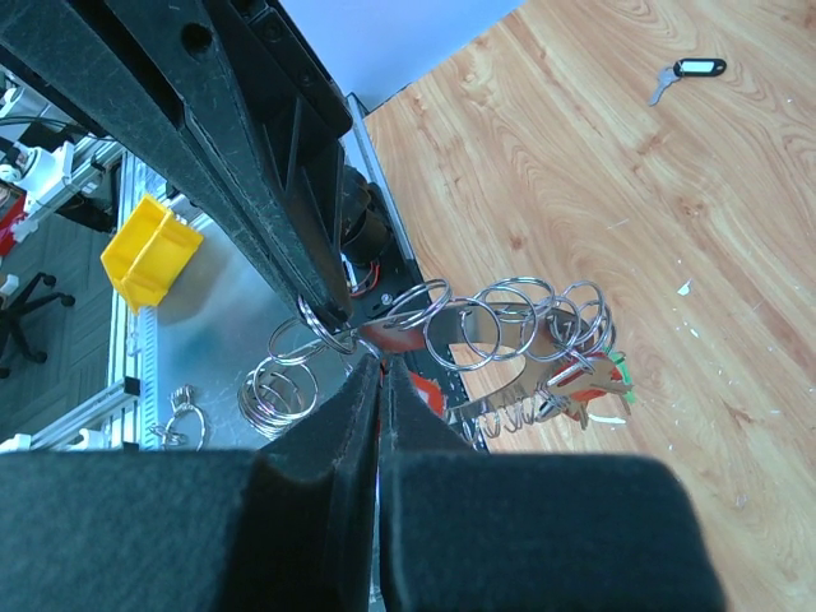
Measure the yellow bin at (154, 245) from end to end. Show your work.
Real size ≈ 15.3 cm
Endpoints: (119, 292), (175, 218)
Apparent size = √((175 - 119)² + (292 - 218)²) = 93 px
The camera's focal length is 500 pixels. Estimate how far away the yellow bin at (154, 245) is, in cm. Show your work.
Distance = focal length · real size / apparent size = 500 · 15.3 / 93 = 82.3 cm
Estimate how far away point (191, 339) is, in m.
0.77
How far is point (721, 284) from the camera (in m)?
0.43
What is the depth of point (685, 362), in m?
0.42
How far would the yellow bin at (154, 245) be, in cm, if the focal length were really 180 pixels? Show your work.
Distance = focal length · real size / apparent size = 180 · 15.3 / 93 = 29.6 cm
